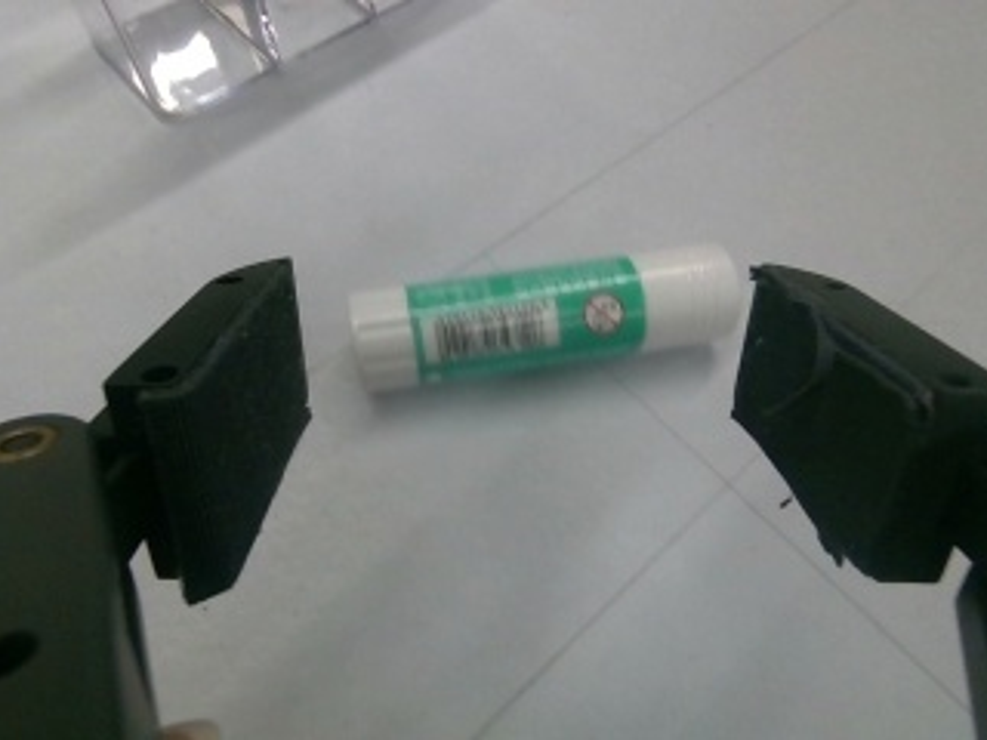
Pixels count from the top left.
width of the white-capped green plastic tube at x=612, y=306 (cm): 2.3
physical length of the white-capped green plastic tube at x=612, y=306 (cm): 9.5
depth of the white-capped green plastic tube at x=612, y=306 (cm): 16.2
